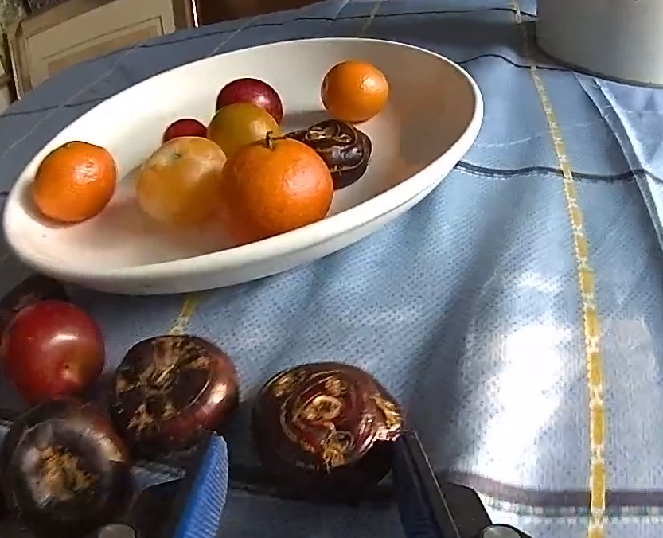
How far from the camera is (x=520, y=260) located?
0.183 metres

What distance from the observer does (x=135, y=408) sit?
13.4cm

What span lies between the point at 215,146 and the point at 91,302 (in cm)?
9.2

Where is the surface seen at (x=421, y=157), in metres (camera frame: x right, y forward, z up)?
(0.042, 0.226, 0.053)

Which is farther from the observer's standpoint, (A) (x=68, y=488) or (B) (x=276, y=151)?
(B) (x=276, y=151)

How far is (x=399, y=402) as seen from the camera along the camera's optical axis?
0.483 feet

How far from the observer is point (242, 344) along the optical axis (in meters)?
0.174

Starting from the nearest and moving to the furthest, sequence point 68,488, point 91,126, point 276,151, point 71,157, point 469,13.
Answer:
point 68,488
point 276,151
point 71,157
point 91,126
point 469,13

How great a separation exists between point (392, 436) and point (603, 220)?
149 millimetres

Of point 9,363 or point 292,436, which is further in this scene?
point 9,363

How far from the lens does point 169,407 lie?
0.133 metres

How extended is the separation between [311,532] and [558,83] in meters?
0.331

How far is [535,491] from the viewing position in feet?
0.384

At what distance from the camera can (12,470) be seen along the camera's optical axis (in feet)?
0.361

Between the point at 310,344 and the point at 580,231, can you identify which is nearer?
the point at 310,344

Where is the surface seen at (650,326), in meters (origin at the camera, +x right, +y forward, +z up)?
(0.117, 0.151, -0.018)

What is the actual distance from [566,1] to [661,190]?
0.199 metres

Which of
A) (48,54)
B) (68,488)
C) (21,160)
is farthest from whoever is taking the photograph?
(48,54)

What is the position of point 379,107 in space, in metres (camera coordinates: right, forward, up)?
(0.027, 0.264, 0.091)

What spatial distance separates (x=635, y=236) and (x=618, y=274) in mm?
29

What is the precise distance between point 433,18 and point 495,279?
0.389 meters

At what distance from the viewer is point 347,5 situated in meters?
0.537

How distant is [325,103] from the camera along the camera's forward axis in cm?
26.8
